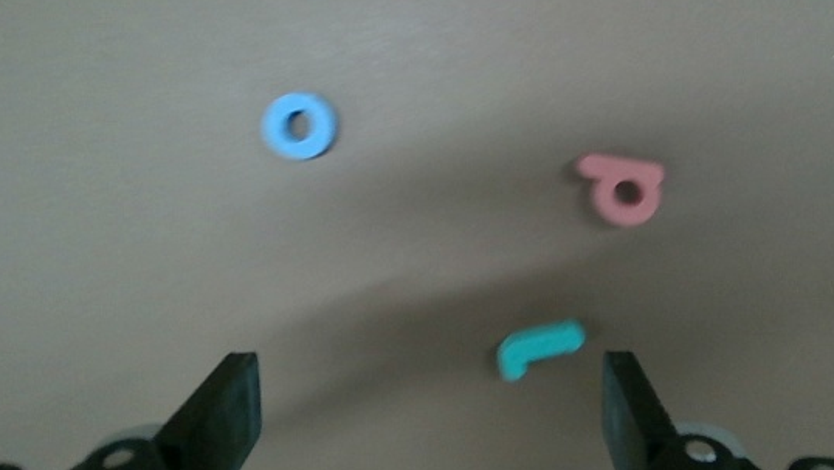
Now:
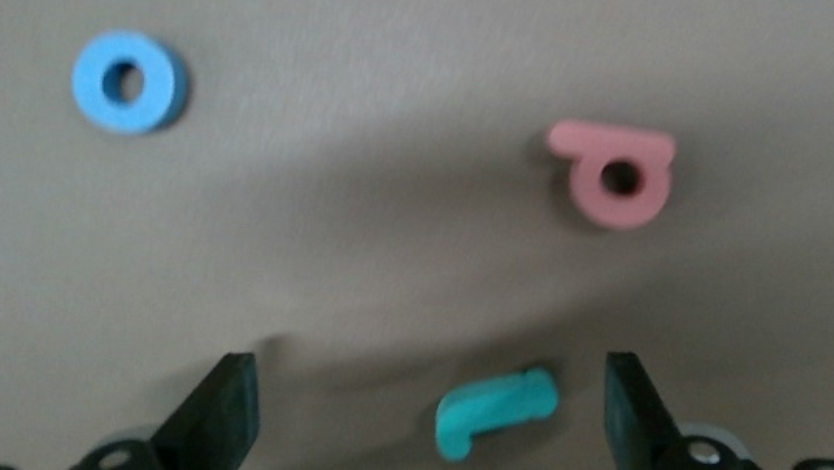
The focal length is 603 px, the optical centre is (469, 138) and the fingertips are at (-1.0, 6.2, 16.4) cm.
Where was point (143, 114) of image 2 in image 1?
[308, 145]
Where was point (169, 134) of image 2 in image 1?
[326, 158]
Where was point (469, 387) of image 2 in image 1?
[523, 332]
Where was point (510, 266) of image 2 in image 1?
[551, 250]
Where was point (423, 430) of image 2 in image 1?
[491, 359]
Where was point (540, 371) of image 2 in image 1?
[571, 320]
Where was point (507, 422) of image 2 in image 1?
[550, 353]
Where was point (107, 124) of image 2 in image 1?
[284, 153]
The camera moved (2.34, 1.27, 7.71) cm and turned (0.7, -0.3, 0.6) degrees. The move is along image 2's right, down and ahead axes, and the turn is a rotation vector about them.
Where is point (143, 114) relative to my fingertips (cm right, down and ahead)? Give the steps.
In image 1: (308, 145)
Lens distortion: small
Without the rotation = (308, 145) rotated by (-0.7, 0.3, -0.6) degrees = (311, 154)
Shift in x = 311 - 143 = 168 px
Pixels from centre = 311 - 469 = -158 px
Depth = (focal length * move right - pixels from centre * move ahead) / shift = (603 * 2.34 - (-158) * 7.71) / 168 = (1411.02 - (-1218.18)) / 168 = 2629.2 / 168 = 15.6 cm
Right of the camera = (x - centre x) * depth / focal length = (143 - 469) * 15.6 / 603 = -8.4 cm
Down from the camera = (y - centre y) * depth / focal length = (114 - 138) * 15.6 / 603 = -0.6 cm
Offset = (right, down, depth) - fingertips = (-8.4, -0.6, 15.6) - (-1.0, 6.2, 16.4) = (-7.4, -6.8, -0.8) cm
If I closed now, would that point be between the fingertips? no
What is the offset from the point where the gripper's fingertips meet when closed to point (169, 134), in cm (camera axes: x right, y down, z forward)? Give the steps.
In image 1: (326, 158)
Lens distortion: small
Without the rotation = (326, 158) rotated by (-0.7, 0.3, -0.6) degrees = (330, 167)
Shift in x = 330 - 169 = 161 px
Pixels from centre = 330 - 469 = -139 px
Depth = (focal length * move right - pixels from centre * move ahead) / shift = (603 * 2.34 - (-139) * 7.71) / 161 = (1411.02 - (-1071.69)) / 161 = 2482.71 / 161 = 15.4 cm
Right of the camera = (x - centre x) * depth / focal length = (169 - 469) * 15.4 / 603 = -7.7 cm
Down from the camera = (y - centre y) * depth / focal length = (134 - 138) * 15.4 / 603 = -0.1 cm
Offset = (right, down, depth) - fingertips = (-7.7, -0.1, 15.4) - (-1.0, 6.2, 16.4) = (-6.7, -6.3, -1.0) cm
If I closed now, would that point be between the fingertips? no
